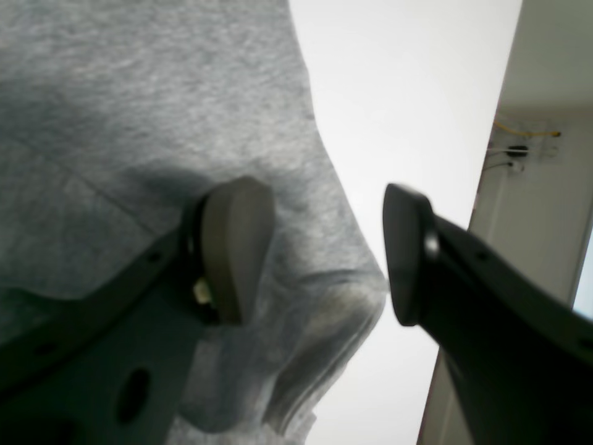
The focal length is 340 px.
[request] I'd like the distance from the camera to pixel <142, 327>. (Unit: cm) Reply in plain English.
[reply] It's 7.1 centimeters away.
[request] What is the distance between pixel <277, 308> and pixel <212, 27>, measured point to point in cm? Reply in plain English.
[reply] Around 12.2 centimeters, point to point.
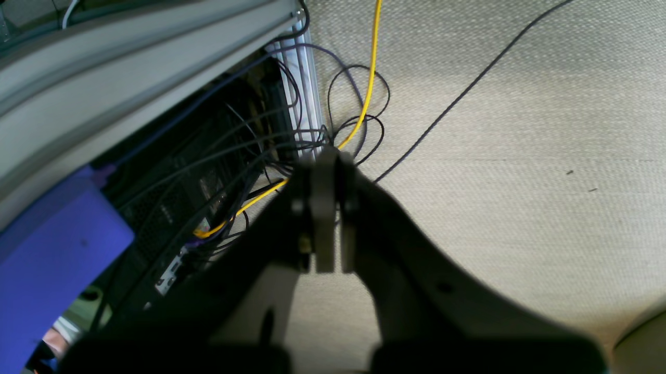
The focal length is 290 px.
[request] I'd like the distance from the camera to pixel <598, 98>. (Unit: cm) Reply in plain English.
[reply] It's 55.2 centimeters away.
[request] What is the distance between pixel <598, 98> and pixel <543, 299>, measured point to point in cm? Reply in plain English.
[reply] Around 70.6 centimeters, point to point.
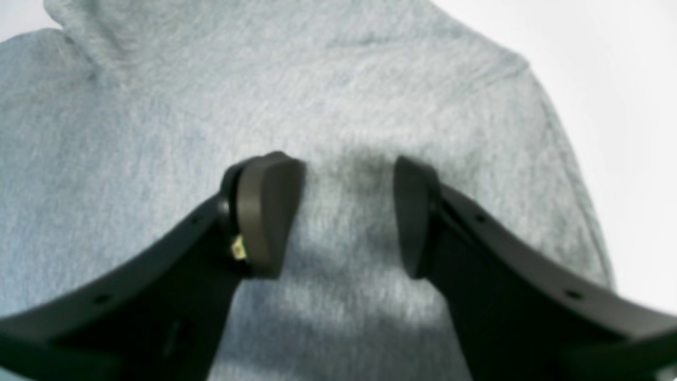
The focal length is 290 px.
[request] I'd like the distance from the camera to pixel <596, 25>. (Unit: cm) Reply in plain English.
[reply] It's 11.3 centimeters away.
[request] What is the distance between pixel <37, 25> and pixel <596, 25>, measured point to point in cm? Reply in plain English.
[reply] Around 33.7 centimeters, point to point.
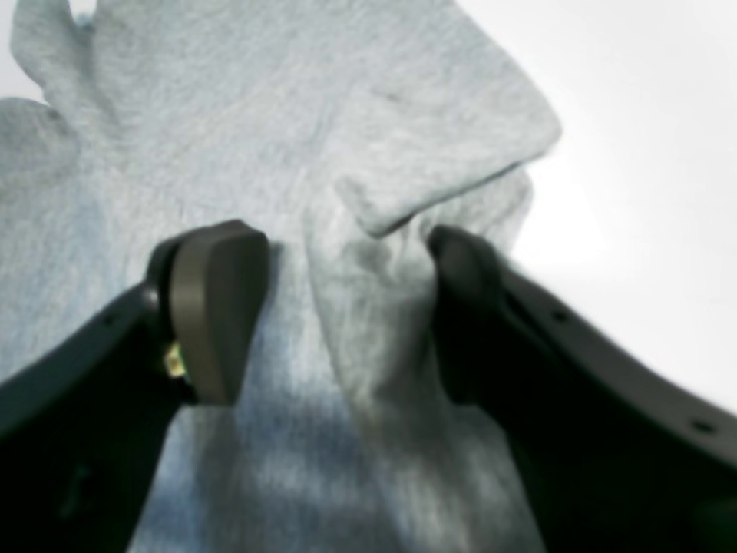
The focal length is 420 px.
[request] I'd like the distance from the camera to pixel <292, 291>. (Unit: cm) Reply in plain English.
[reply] It's 11.4 centimeters away.
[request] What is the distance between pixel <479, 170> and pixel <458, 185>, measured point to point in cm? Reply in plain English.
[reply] Around 0.7 centimeters, point to point.
